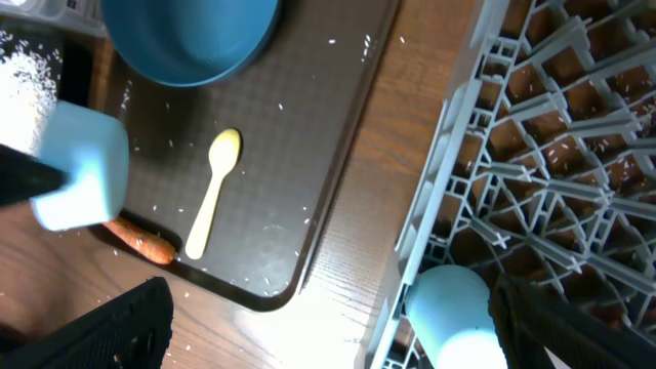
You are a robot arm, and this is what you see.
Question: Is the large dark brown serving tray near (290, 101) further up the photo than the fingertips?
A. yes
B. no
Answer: A.

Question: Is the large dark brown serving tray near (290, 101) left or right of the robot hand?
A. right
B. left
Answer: B.

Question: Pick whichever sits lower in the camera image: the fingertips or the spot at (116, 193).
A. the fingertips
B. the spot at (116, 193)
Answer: A.

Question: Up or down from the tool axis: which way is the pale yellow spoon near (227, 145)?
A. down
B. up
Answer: A.

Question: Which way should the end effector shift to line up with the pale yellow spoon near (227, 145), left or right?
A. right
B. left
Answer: B.

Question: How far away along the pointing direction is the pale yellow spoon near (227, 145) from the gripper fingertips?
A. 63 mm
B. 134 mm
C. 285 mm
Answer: C.

